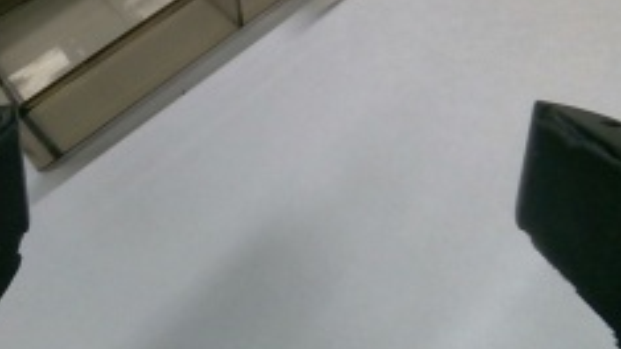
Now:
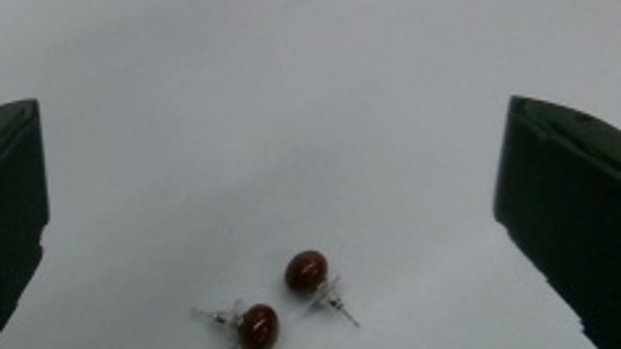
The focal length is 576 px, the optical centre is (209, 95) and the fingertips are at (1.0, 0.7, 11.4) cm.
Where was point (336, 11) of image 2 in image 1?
[54, 219]
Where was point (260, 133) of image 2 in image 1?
out of view
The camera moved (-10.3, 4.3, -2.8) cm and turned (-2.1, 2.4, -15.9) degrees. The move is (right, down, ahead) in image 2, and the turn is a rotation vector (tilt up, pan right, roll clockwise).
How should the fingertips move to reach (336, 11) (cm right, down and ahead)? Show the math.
Match in image 1: (54, 219)
Lens distortion: small
With the camera's turn undone = (54, 219) rotated by (2.1, -2.4, 15.9) degrees = (4, 148)
Parallax in x = 4 - 336 = -332 px
Pixels from centre = 4 - 209 = -205 px
Depth = (focal length * move right - pixels from centre * move ahead) / parallax = (576 * (-10.3) - (-205) * (-2.8)) / (-332) = (-5932.8 - 574) / (-332) = -6506.8 / (-332) = 19.6 cm
Right of the camera = (x - centre x) * depth / focal length = (336 - 209) * 19.6 / 576 = 4.3 cm
Down from the camera = (y - centre y) * depth / focal length = (11 - 95) * 19.6 / 576 = -2.9 cm
Offset = (right, down, depth) - fingertips = (4.3, -2.9, 19.6) - (1.0, 0.7, 11.4) = (3.3, -3.6, 8.2) cm
Between the fingers? no
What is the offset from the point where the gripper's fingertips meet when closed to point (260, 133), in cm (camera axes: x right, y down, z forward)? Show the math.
Match in image 1: out of view, so can't triangulate
Estimated depth: about 16.7 cm
Right of the camera = (x - centre x) * depth / focal length = (260 - 209) * 16.7 / 576 = 1.5 cm
Down from the camera = (y - centre y) * depth / focal length = (133 - 95) * 16.7 / 576 = 1.1 cm
Offset = (right, down, depth) - fingertips = (1.5, 1.1, 16.7) - (1.0, 0.7, 11.4) = (0.5, 0.4, 5.3) cm
Between the fingers? no
